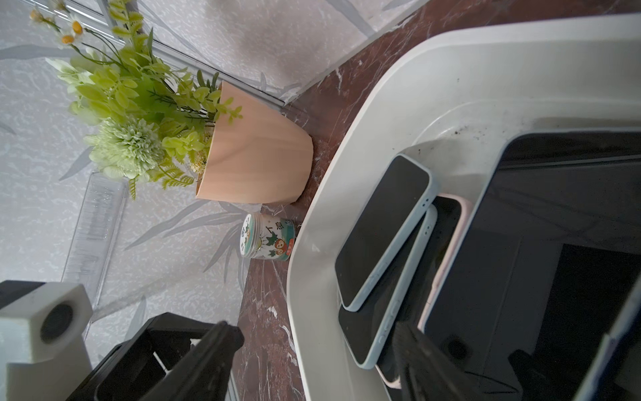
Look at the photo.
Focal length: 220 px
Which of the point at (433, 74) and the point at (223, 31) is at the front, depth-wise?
the point at (433, 74)
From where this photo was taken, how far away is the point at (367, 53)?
~0.354 m
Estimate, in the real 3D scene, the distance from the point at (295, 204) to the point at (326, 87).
~0.229 m
